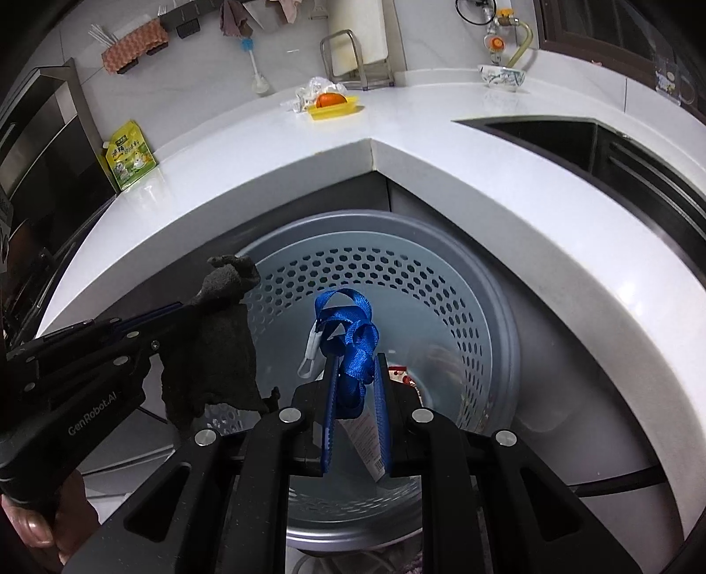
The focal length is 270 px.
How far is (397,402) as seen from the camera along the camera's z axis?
0.087 metres

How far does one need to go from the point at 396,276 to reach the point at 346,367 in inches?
6.65

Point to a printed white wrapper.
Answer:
(366, 442)

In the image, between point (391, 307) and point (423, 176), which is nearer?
point (423, 176)

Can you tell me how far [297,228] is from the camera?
0.824ft

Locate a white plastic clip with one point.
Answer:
[312, 346]

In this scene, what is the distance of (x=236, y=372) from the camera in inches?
6.14

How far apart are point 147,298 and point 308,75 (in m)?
0.721

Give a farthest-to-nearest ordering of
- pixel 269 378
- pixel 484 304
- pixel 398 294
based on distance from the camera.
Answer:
1. pixel 269 378
2. pixel 398 294
3. pixel 484 304

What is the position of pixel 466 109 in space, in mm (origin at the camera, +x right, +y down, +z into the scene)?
(145, -247, 264)

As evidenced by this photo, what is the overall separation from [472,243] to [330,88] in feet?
1.264

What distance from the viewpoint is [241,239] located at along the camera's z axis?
245mm

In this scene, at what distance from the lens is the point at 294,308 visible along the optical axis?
0.312m

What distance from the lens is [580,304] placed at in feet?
0.313

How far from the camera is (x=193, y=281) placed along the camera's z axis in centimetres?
24.5

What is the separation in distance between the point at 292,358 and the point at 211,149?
384mm

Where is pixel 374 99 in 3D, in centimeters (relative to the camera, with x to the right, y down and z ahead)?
(3.4, -34.4, 37.0)

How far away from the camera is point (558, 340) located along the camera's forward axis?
12.6 cm

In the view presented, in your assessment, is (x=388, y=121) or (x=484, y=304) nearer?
(x=484, y=304)
